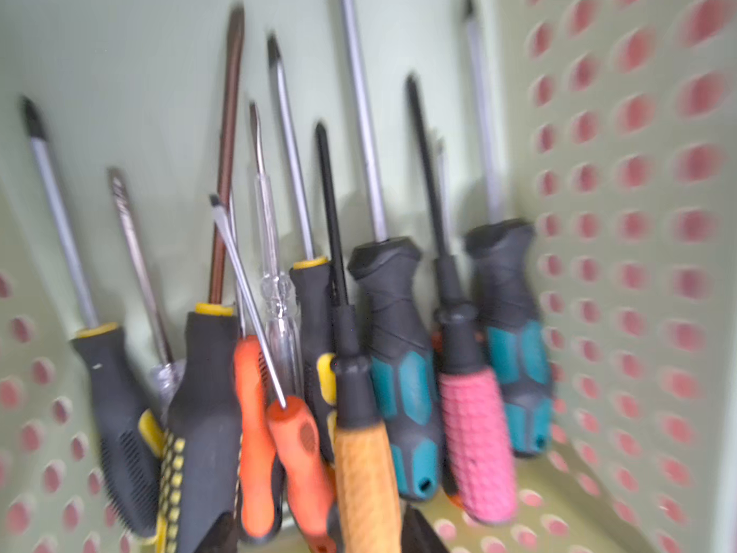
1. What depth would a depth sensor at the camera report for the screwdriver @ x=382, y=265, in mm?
~134 mm.
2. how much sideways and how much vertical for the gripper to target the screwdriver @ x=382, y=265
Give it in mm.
21 mm to the right, then 42 mm up.
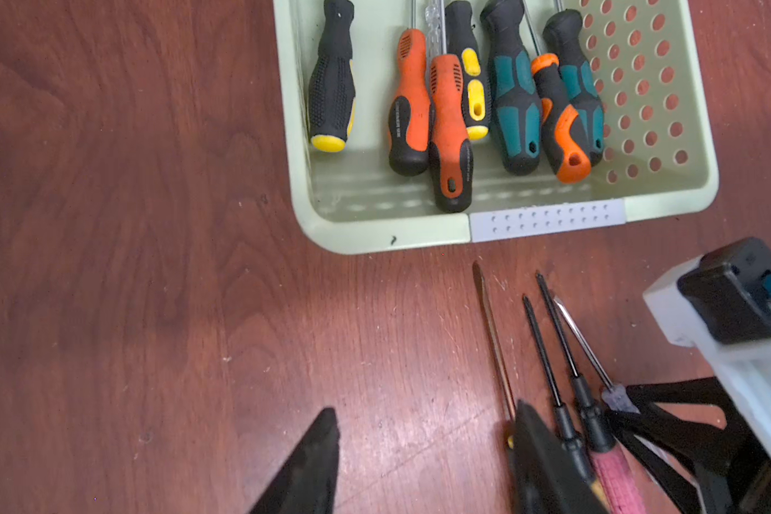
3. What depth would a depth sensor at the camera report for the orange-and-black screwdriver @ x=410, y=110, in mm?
~213 mm.
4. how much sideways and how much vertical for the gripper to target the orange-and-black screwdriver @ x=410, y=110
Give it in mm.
12 mm to the left, then 36 mm up.
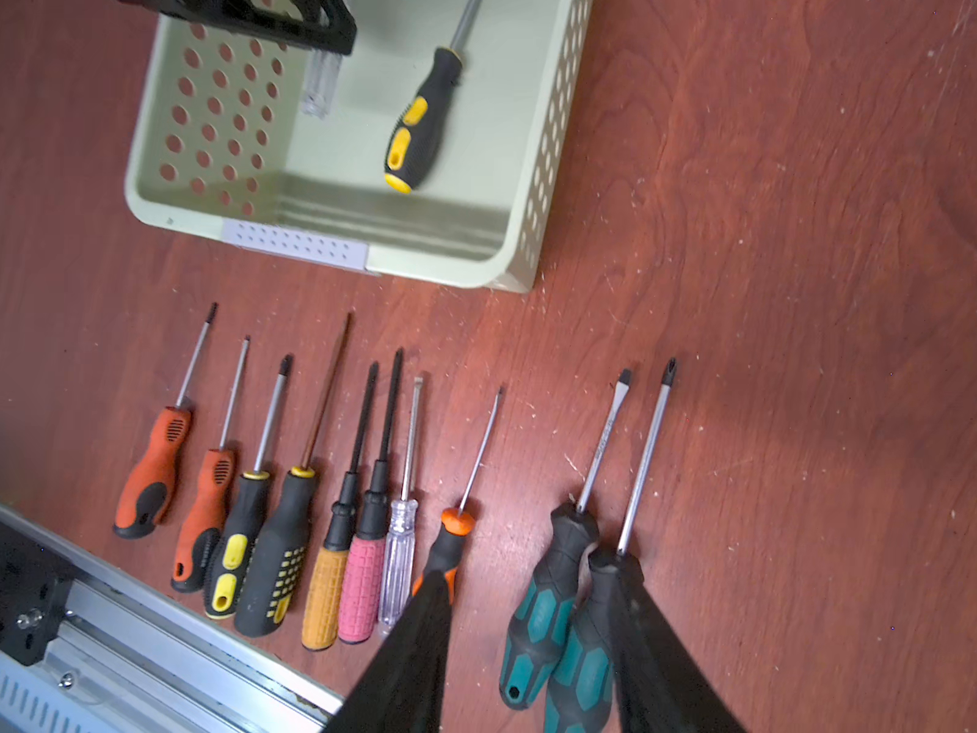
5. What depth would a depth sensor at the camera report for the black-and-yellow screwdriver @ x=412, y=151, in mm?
~244 mm.
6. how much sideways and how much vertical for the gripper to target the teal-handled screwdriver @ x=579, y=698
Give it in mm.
19 mm to the right, then 141 mm down.
